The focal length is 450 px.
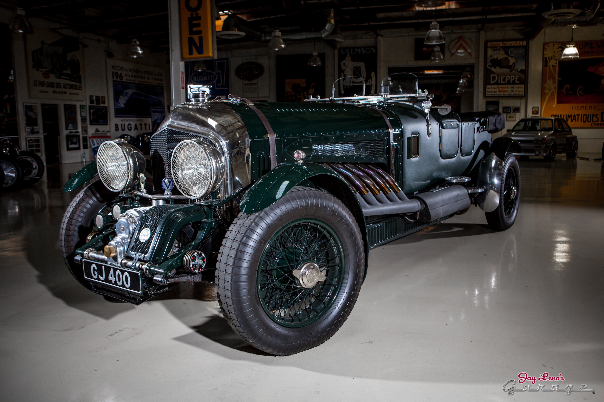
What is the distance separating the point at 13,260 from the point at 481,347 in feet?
11.9

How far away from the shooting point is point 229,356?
7.02ft

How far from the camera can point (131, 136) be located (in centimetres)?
1455

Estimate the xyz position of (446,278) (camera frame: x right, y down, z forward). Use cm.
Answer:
(103, 55, 318)

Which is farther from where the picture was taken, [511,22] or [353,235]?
[511,22]

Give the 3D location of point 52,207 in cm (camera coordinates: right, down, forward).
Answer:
(-344, 9, 614)

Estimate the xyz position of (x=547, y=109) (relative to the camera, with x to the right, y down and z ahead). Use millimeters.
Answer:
(8833, -3304, 16062)

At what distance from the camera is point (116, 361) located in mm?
2094

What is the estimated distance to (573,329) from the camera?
2336 millimetres

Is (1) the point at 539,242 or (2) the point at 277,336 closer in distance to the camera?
(2) the point at 277,336

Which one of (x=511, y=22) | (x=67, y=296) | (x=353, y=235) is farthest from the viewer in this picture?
(x=511, y=22)

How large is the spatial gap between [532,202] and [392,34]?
12.6m

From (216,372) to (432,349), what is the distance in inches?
40.6

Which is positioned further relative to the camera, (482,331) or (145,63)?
(145,63)

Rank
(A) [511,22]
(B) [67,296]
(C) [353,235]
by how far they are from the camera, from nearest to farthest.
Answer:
(C) [353,235], (B) [67,296], (A) [511,22]

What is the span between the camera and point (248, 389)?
6.10 ft

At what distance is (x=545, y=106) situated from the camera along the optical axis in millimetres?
16047

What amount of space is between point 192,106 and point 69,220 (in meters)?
1.09

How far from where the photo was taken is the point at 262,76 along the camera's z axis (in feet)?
61.9

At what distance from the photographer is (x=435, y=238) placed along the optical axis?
4297mm

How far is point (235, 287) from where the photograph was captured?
1.89 metres

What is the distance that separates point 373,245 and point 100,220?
1.75m

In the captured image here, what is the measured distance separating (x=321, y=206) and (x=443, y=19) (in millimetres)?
14740
